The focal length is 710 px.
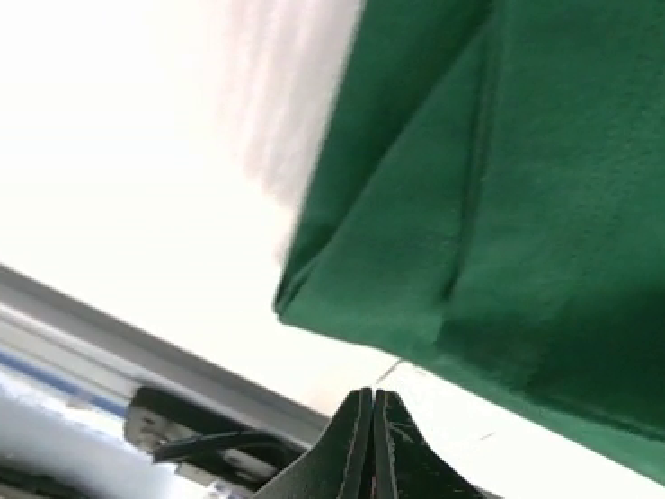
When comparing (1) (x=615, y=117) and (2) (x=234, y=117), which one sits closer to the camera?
(1) (x=615, y=117)

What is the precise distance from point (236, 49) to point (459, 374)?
0.08 meters

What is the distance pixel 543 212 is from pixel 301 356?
117mm

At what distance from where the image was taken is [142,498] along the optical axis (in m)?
0.44

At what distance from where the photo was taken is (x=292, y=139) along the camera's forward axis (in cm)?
14.0

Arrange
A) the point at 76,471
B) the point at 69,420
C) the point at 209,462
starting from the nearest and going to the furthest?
the point at 209,462 < the point at 69,420 < the point at 76,471

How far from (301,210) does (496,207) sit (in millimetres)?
42

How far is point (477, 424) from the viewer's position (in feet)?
0.68

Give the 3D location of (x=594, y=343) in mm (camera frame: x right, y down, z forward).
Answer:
(52, 19, 135)

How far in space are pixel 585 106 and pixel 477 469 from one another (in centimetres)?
17.0

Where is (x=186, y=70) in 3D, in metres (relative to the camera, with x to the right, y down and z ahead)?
(-0.027, -0.033, 0.137)

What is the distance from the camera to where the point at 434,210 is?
0.12 m

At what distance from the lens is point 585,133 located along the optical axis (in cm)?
10.2

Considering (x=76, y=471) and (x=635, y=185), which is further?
(x=76, y=471)

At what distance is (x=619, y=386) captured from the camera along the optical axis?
0.13 metres

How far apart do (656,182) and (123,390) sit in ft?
0.81

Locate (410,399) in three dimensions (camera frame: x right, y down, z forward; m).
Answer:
(0.024, 0.046, 0.212)

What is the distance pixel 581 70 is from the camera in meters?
0.09

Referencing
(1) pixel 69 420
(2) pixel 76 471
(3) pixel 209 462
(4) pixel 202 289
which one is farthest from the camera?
(2) pixel 76 471

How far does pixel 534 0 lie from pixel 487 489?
203 mm

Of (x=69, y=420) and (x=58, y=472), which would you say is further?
(x=58, y=472)

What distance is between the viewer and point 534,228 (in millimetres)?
119

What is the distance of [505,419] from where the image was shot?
0.20m
